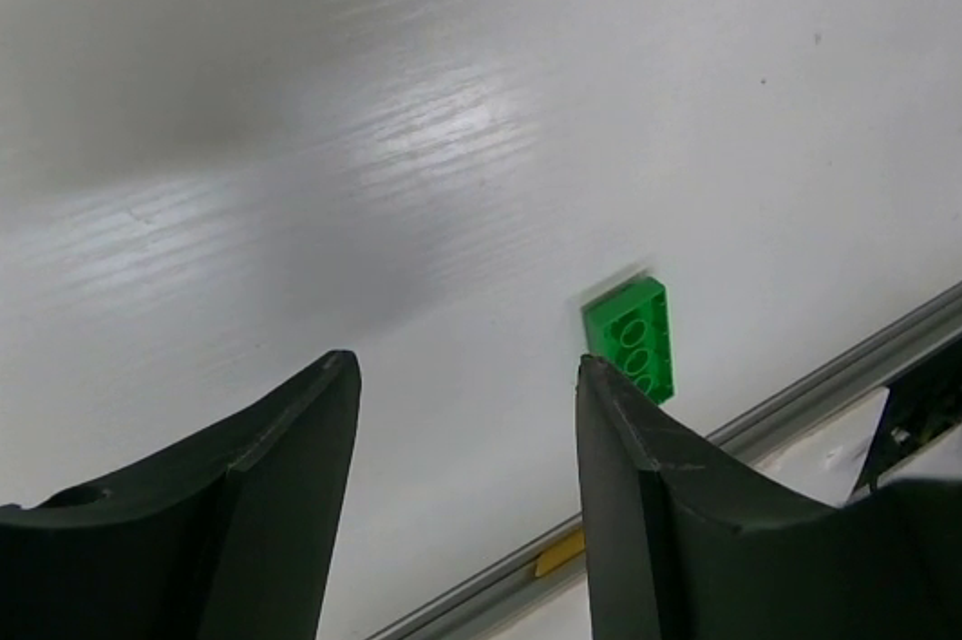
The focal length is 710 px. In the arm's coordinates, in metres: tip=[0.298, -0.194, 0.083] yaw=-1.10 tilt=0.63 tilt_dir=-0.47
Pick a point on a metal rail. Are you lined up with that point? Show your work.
Metal rail: at (458, 619)
Spot straight below the gripper: (338, 240)
Offset right in the image ≈ 0.040 m
Offset up in the image ≈ -0.212 m
Image right, in the arm's axes = (cos(yaw), sin(yaw)) = (cos(-1.10), sin(-1.10)) = (0.454, -0.891)
Image up, in the arm's axes = (-sin(yaw), cos(yaw)) = (0.891, 0.454)
Move = offset right × image right + offset up × image up = 0.040 × (0.454, -0.891) + (-0.212) × (0.891, 0.454) = (-0.171, -0.132) m
New position = tip + move = (0.298, -0.194) + (-0.171, -0.132) = (0.127, -0.326) m
Length of the move = √((-0.171)² + (-0.132)²) = 0.216 m
Lined up (within 0.02 m)? 0.216 ≥ 0.02, so no
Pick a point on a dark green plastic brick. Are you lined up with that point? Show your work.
Dark green plastic brick: at (626, 320)
Spot straight below the gripper: (338, 240)
Offset right in the image ≈ 0.107 m
Offset up in the image ≈ -0.057 m
Image right, in the arm's axes = (cos(yaw), sin(yaw)) = (cos(-1.10), sin(-1.10)) = (0.454, -0.891)
Image up, in the arm's axes = (-sin(yaw), cos(yaw)) = (0.891, 0.454)
Move = offset right × image right + offset up × image up = 0.107 × (0.454, -0.891) + (-0.057) × (0.891, 0.454) = (-0.002, -0.121) m
New position = tip + move = (0.298, -0.194) + (-0.002, -0.121) = (0.296, -0.315) m
Length of the move = √((-0.002)² + (-0.121)²) = 0.121 m
Lined up (within 0.02 m)? 0.121 ≥ 0.02, so no
